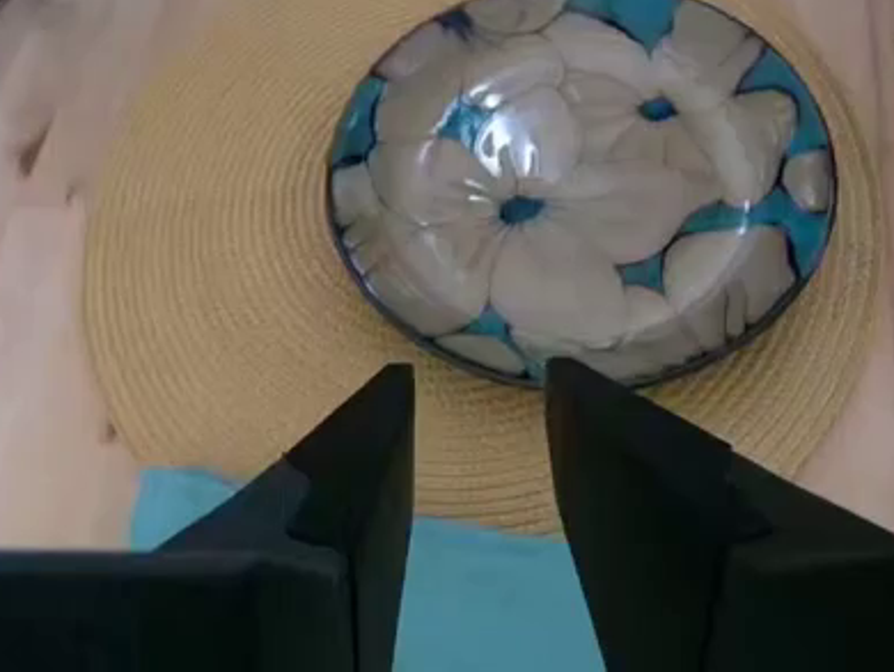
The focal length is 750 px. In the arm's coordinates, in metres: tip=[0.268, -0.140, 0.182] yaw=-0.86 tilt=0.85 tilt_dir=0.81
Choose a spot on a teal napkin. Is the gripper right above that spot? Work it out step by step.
Teal napkin: pixel (493, 615)
Where the gripper would land: (497, 555)
Gap right in the picture: about -0.003 m
Gap up in the picture: about -0.019 m
Picture right, in the arm's axes = (cos(yaw), sin(yaw)) = (cos(-0.86), sin(-0.86)) = (0.652, -0.758)
Picture up, in the arm's axes = (-sin(yaw), cos(yaw)) = (0.758, 0.652)
Move = gap right * picture right + gap up * picture up = -0.003 * (0.652, -0.758) + (-0.019) * (0.758, 0.652) = (-0.016, -0.010) m
Target = tip + move = (0.268, -0.140) + (-0.016, -0.010) = (0.252, -0.150) m
Length of the move = sqrt((-0.016)^2 + (-0.010)^2) = 0.019 m
Lined up (within 0.02 m)? 0.019 < 0.02, so yes
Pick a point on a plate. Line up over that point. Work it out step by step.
Plate: pixel (581, 186)
Where the gripper would land: (497, 555)
Gap right in the picture: about 0.046 m
Gap up in the picture: about 0.156 m
Picture right, in the arm's axes = (cos(yaw), sin(yaw)) = (cos(-0.86), sin(-0.86)) = (0.652, -0.758)
Picture up, in the arm's axes = (-sin(yaw), cos(yaw)) = (0.758, 0.652)
Move = gap right * picture right + gap up * picture up = 0.046 * (0.652, -0.758) + 0.156 * (0.758, 0.652) = (0.148, 0.067) m
Target = tip + move = (0.268, -0.140) + (0.148, 0.067) = (0.416, -0.073) m
Length of the move = sqrt(0.148^2 + 0.067^2) = 0.162 m
Lined up to begin with (within 0.02 m)? 0.162 >= 0.02, so no
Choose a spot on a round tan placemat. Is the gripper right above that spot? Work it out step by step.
Round tan placemat: pixel (239, 338)
Where the gripper would land: (497, 555)
Gap right in the picture: about -0.111 m
Gap up in the picture: about 0.097 m
Picture right, in the arm's axes = (cos(yaw), sin(yaw)) = (cos(-0.86), sin(-0.86)) = (0.652, -0.758)
Picture up, in the arm's axes = (-sin(yaw), cos(yaw)) = (0.758, 0.652)
Move = gap right * picture right + gap up * picture up = -0.111 * (0.652, -0.758) + 0.097 * (0.758, 0.652) = (0.001, 0.147) m
Target = tip + move = (0.268, -0.140) + (0.001, 0.147) = (0.269, 0.007) m
Length of the move = sqrt(0.001^2 + 0.147^2) = 0.147 m
Lined up (within 0.02 m)? 0.147 >= 0.02, so no
